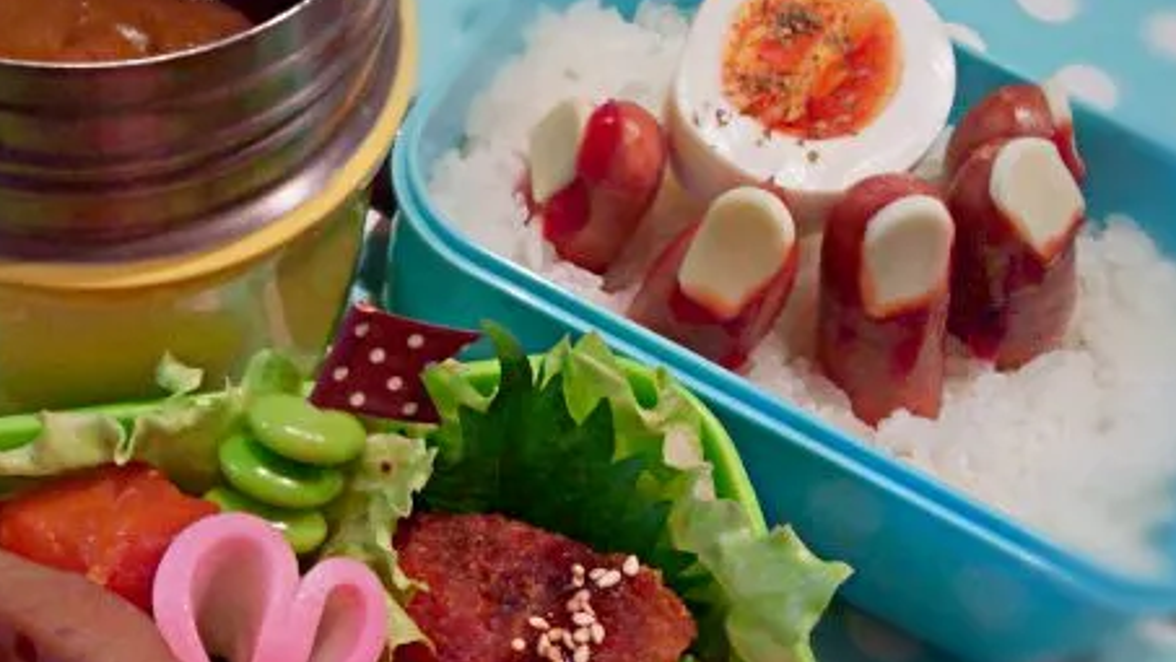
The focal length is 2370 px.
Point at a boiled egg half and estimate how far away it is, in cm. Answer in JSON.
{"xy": [808, 79], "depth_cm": 43.2}
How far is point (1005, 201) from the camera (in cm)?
40.0
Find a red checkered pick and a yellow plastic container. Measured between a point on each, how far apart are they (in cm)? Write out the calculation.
Red checkered pick: pixel (385, 364), depth ~ 35.5 cm
Yellow plastic container: pixel (92, 310), depth ~ 33.9 cm
Offset across the image ~ 4.3 cm
Depth offset = 35.5 - 33.9 = 1.6 cm
Total distance = sqrt(offset across the image**2 + depth offset**2) = sqrt(4.3**2 + 1.6**2) = 4.6 cm
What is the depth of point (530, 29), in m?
0.45
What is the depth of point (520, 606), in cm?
35.3
